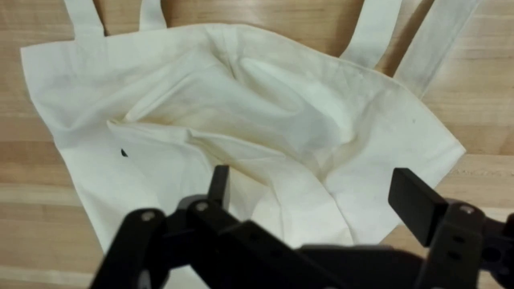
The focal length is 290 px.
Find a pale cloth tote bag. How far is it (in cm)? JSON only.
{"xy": [204, 95], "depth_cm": 24.1}
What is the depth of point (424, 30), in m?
0.208
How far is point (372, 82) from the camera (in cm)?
22.4
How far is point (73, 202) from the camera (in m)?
0.320
